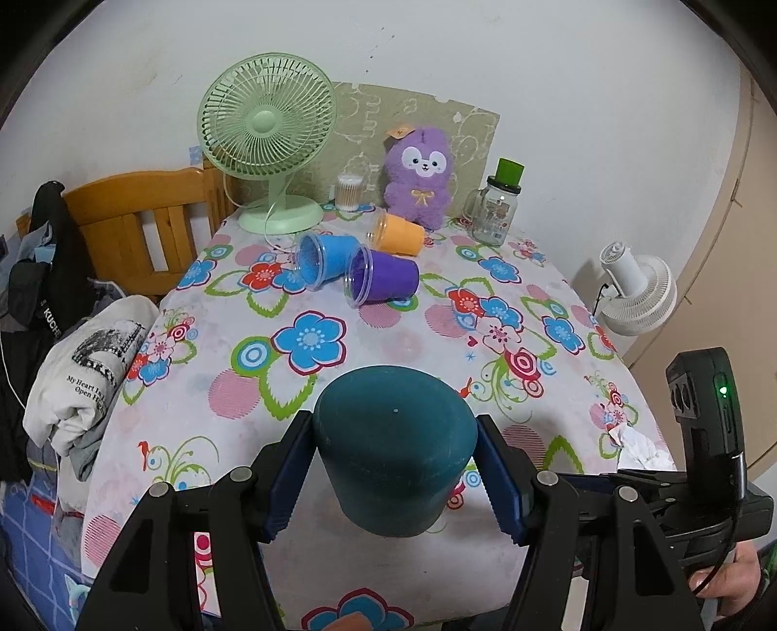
- If the image is cropped to the columns between its left edge and the blue cup near (395, 432)'s center, is the fan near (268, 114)'s center inside the crop?
- yes
- In Hebrew reading order, which of the orange cup near (392, 235) or the fan would be read first?
- the orange cup
- Suppose both were swapped for identical balls at the same spots. Which ball would appear tinier, the fan or the blue cup near (395, 432)?
- the fan
- Which way should the floral cloth near (244, 349) slide to get closer to the centre of the photo, left or right?
- right
